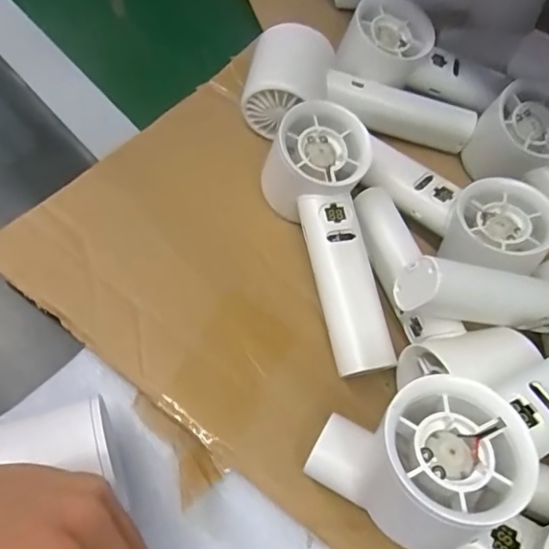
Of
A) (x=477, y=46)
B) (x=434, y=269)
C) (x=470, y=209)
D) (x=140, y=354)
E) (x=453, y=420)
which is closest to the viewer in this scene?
(x=453, y=420)

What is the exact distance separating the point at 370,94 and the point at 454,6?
0.429ft

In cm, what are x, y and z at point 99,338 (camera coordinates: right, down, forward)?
(-9.5, 3.4, 28.5)

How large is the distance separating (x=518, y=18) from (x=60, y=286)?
1.224 ft

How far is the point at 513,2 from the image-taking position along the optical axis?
390 millimetres

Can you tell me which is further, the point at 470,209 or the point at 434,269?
the point at 470,209

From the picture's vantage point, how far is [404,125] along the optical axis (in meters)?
0.36

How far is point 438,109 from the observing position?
0.36 metres

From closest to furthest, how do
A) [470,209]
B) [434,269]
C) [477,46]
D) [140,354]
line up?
[434,269] < [140,354] < [470,209] < [477,46]

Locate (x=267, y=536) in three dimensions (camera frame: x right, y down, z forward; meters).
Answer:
(-0.003, 0.130, 0.261)

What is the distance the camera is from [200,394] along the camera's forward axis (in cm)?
27.7

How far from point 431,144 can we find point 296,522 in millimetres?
263

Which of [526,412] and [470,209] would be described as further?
[470,209]

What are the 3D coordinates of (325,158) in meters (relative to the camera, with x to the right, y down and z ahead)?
(0.030, -0.069, 0.313)

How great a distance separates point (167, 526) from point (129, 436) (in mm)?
48

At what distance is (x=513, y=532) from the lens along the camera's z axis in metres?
0.23

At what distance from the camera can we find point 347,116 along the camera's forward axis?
31.5cm

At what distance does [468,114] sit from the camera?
358mm

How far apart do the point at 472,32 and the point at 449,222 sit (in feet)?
0.62

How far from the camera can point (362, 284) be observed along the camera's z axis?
11.69 inches

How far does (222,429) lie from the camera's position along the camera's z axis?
0.882ft

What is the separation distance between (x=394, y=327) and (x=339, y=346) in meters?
0.04

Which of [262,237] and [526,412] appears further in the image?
[262,237]
